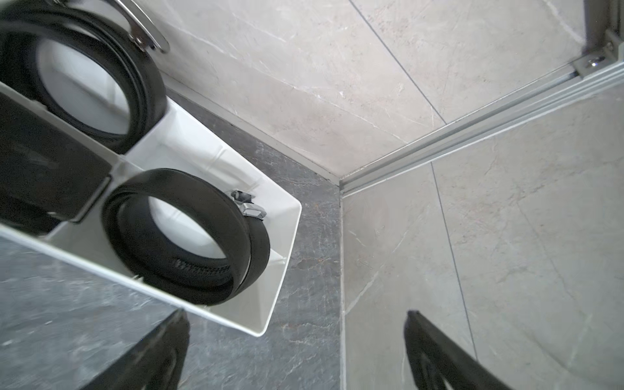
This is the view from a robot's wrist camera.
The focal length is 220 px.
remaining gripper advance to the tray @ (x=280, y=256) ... 14 cm
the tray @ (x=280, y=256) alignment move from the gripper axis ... left 3 cm, down 9 cm
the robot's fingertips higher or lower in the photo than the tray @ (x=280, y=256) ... lower
